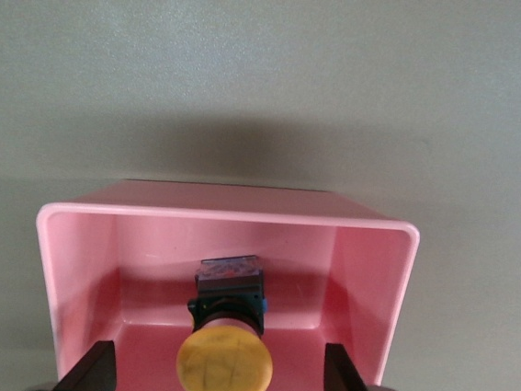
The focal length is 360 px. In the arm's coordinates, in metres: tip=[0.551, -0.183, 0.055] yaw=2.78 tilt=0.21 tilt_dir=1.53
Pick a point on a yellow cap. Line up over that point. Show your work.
Yellow cap: pixel (224, 365)
Going straight down, the gripper lands at: (223, 351)
Gap right in the image ≈ 0.001 m
Gap up in the image ≈ 0.012 m (as if seen from straight overhead; perspective puts the point's pixel below the landing spot)
Image right, in the arm's axes = (cos(yaw), sin(yaw)) = (cos(2.78), sin(2.78)) = (-0.935, 0.354)
Image up, in the arm's axes = (-sin(yaw), cos(yaw)) = (-0.354, -0.935)
Move = gap right * image right + gap up * image up = 0.001 * (-0.935, 0.354) + 0.012 * (-0.354, -0.935) = (-0.005, -0.011) m
Target = tip + move = (0.551, -0.183) + (-0.005, -0.011) = (0.546, -0.194) m
Length of the move = sqrt((-0.005)^2 + (-0.011)^2) = 0.012 m
Lined up before moving (within 0.02 m)? 0.012 < 0.02, so yes
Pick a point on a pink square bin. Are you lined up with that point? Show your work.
Pink square bin: pixel (122, 247)
Going straight down, the gripper lands at: (223, 351)
Gap right in the image ≈ -0.055 m
Gap up in the image ≈ 0.030 m
Image right, in the arm's axes = (cos(yaw), sin(yaw)) = (cos(2.78), sin(2.78)) = (-0.935, 0.354)
Image up, in the arm's axes = (-sin(yaw), cos(yaw)) = (-0.354, -0.935)
Move = gap right * image right + gap up * image up = -0.055 * (-0.935, 0.354) + 0.030 * (-0.354, -0.935) = (0.041, -0.048) m
Target = tip + move = (0.551, -0.183) + (0.041, -0.048) = (0.592, -0.231) m
Length of the move = sqrt(0.041^2 + (-0.048)^2) = 0.063 m
Lined up (within 0.02 m)? 0.063 >= 0.02, so no
